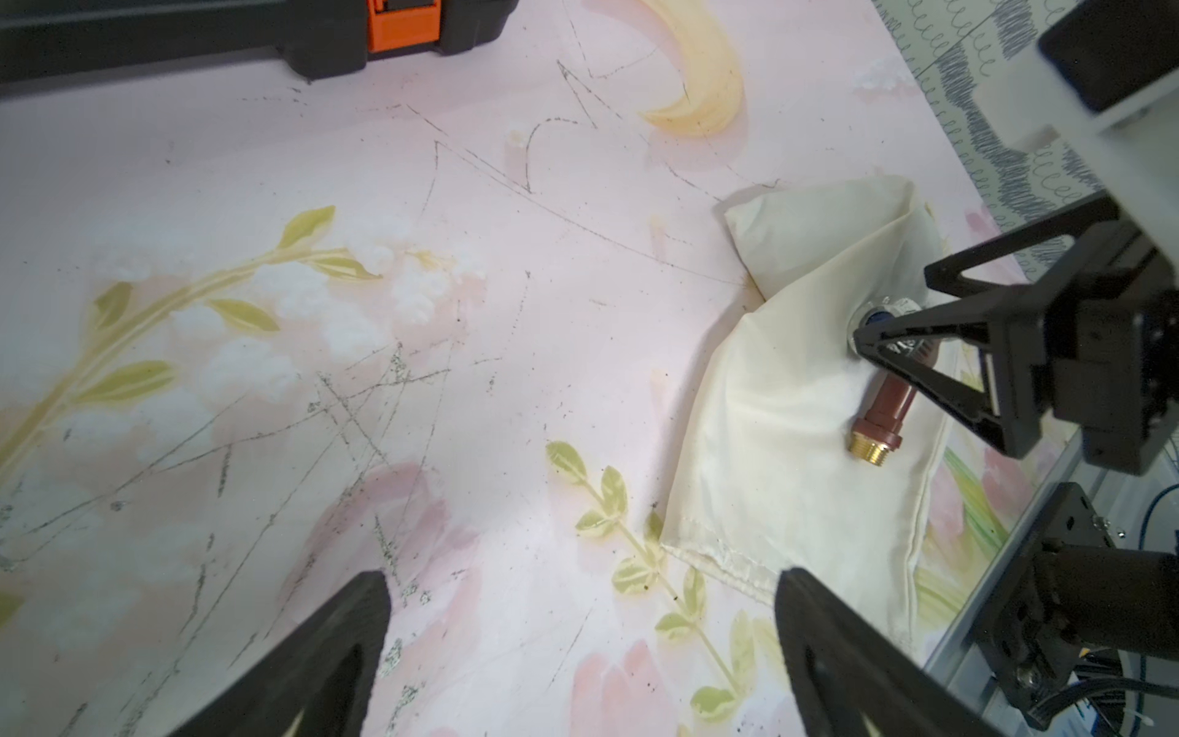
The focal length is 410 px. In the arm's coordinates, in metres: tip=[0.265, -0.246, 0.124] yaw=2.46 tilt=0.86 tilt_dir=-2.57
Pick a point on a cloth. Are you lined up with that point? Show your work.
Cloth: at (775, 502)
Spot straight below the gripper: (503, 552)
Offset right in the picture ~ 0.167 m
Offset up in the picture ~ 0.020 m
Picture right, in the arm's axes = (cos(yaw), sin(yaw)) = (cos(2.46), sin(2.46)) = (-0.777, 0.630)
Picture up, in the arm's axes = (-sin(yaw), cos(yaw)) = (-0.630, -0.777)
Move = offset right * picture right + offset up * picture up = 0.167 * (-0.777, 0.630) + 0.020 * (-0.630, -0.777) = (-0.142, 0.090) m
New position = tip + move = (0.265, -0.246) + (-0.142, 0.090) = (0.123, -0.156) m
Distance to move = sqrt((-0.142)**2 + 0.090**2) = 0.168 m
Lined up (within 0.02 m)? 0.168 >= 0.02, so no
